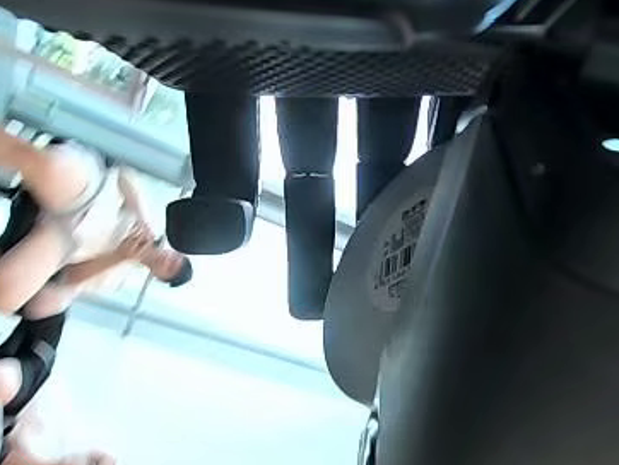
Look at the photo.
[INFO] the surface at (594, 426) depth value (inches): 2.0
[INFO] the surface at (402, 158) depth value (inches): 5.6
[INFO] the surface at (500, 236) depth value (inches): 1.9
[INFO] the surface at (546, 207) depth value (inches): 1.8
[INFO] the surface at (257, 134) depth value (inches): 5.5
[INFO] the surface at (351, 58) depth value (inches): 2.9
